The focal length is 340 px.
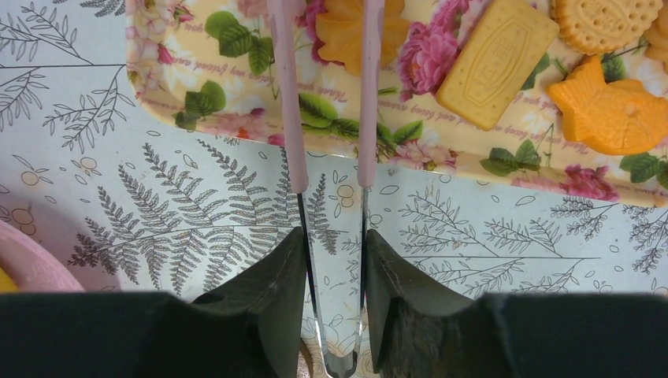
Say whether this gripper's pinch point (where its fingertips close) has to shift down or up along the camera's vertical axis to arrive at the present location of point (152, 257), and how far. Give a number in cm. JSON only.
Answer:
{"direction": "down", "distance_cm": 1.9}

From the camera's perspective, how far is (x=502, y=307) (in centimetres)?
3.3

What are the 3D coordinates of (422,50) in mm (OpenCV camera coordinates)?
(41, -70, 165)

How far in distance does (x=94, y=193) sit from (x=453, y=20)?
208 millimetres

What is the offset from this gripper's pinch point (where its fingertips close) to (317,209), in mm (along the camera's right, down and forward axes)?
(-10, -9, 44)

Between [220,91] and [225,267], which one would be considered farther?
[225,267]

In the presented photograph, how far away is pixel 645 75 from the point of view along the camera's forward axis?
0.173 metres

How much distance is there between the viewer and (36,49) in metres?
0.163

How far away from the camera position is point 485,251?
20.5 cm

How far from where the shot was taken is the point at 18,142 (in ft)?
0.579

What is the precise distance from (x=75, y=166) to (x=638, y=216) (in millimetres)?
322

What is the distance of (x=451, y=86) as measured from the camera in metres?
0.162

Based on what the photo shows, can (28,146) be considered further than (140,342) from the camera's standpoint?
Yes

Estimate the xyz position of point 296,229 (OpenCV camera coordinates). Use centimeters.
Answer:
(-1.6, 1.5, 13.8)

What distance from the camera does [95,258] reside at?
19.8 cm

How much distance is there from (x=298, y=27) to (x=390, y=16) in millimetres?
43

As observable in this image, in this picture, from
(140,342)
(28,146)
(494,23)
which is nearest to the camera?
(140,342)

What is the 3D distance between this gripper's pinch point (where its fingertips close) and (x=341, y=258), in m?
0.057

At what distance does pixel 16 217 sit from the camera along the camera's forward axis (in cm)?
18.9

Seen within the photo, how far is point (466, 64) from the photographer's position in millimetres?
159

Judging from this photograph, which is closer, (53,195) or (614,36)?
(614,36)

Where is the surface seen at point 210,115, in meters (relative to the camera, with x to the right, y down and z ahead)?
(-0.062, -0.038, 0.168)

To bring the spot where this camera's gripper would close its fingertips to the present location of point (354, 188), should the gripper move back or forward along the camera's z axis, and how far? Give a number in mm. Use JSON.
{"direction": "forward", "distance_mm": 41}

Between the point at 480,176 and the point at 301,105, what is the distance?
9.8 cm

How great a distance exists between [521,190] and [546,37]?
81mm

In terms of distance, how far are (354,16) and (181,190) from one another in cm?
12.7

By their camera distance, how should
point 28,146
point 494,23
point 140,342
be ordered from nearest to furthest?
point 140,342 < point 494,23 < point 28,146
